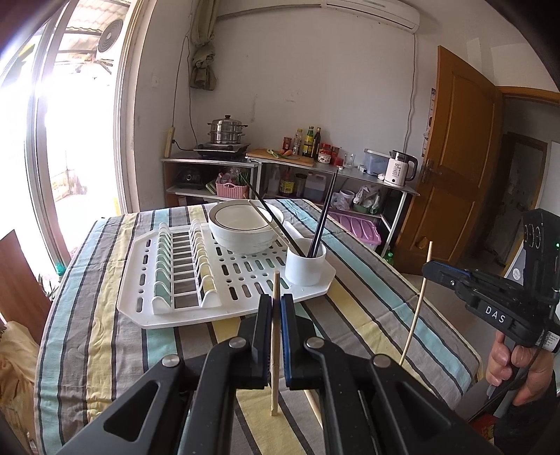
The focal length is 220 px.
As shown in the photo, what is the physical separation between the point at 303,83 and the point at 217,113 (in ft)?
2.55

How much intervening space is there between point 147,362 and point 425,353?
17.11 inches

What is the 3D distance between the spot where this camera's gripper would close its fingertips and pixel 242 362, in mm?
60

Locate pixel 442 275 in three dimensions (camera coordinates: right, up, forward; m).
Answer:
(0.164, -0.030, 0.166)

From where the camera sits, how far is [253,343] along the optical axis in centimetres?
8.2

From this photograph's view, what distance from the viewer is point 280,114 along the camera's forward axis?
1.54 meters

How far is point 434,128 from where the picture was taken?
1042mm

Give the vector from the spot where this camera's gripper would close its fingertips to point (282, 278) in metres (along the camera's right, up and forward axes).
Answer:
(0.010, -0.027, 0.268)

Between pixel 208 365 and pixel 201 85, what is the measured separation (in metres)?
2.01

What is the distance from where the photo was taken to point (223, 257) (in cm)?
43.4

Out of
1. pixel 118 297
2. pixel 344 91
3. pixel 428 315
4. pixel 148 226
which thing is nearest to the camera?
pixel 118 297

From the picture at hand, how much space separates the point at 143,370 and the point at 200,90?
2.03 m

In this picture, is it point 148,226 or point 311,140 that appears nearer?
point 148,226

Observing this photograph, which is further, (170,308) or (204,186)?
(204,186)

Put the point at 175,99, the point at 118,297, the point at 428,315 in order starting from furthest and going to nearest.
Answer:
1. the point at 175,99
2. the point at 428,315
3. the point at 118,297

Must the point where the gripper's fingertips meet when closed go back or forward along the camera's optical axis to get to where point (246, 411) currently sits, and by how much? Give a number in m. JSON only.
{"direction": "forward", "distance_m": 0.063}

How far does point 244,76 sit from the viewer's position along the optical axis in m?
1.39

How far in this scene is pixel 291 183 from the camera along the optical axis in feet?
5.50

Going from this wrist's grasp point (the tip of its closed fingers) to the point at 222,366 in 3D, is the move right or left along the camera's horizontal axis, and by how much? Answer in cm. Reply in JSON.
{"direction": "left", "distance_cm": 1.9}

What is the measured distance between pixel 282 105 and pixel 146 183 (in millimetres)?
1217

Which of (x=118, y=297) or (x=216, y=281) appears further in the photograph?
(x=216, y=281)

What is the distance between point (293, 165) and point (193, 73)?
1217 mm

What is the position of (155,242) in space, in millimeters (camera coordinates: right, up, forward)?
(-278, 5, 438)

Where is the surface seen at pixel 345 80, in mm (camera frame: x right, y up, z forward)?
(554, 1326, 1294)

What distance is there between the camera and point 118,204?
1.22 metres

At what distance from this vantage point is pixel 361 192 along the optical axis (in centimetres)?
156.7

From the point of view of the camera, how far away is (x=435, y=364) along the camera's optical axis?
25.0 centimetres
